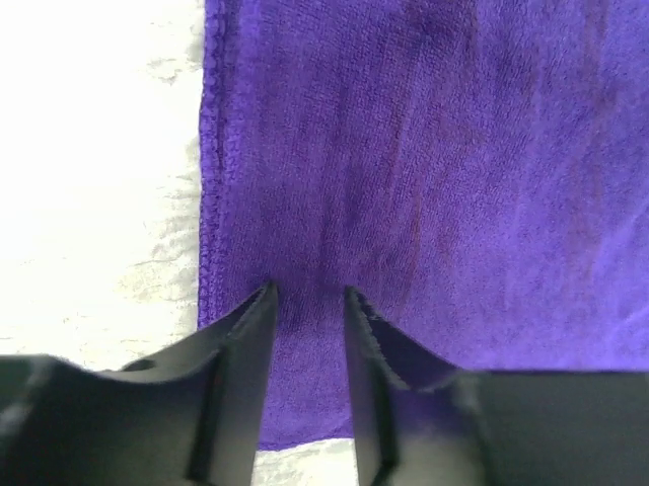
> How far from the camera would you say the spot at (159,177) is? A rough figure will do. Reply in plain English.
Around 120mm.
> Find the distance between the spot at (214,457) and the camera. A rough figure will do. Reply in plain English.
The spot at (214,457) sits about 77mm away.
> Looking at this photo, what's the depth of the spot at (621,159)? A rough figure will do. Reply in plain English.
Roughly 158mm.
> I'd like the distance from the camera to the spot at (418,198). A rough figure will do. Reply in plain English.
145mm, roughly.
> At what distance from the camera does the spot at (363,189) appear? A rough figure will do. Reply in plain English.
I'd estimate 138mm.
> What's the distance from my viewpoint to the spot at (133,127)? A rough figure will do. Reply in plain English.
Roughly 112mm from the viewpoint.
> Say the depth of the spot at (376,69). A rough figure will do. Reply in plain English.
That's 120mm.
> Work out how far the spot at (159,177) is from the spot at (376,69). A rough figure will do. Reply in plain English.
74mm or so.
